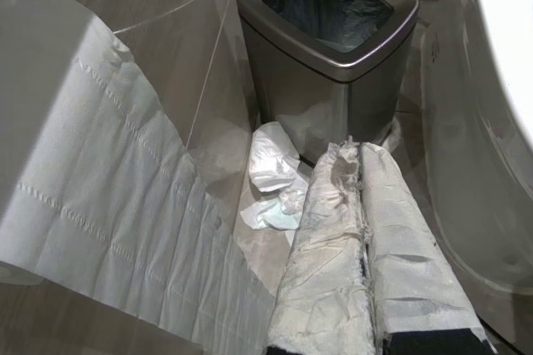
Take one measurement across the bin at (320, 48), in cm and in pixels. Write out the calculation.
Actual span ≈ 24.8 cm
Edge pixels: (250, 63), (413, 29)
Span in pixels = √((413 − 250)² + (63 − 29)²) = 167 px
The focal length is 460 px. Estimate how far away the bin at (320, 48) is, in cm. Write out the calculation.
Depth = focal length × actual span / span in pixels = 460 × 24.8 / 167 = 68.3 cm
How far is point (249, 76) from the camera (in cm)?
82.4
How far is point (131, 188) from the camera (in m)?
0.22
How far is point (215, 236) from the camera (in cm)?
35.8
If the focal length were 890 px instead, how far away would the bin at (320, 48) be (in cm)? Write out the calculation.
Depth = focal length × actual span / span in pixels = 890 × 24.8 / 167 = 132.2 cm
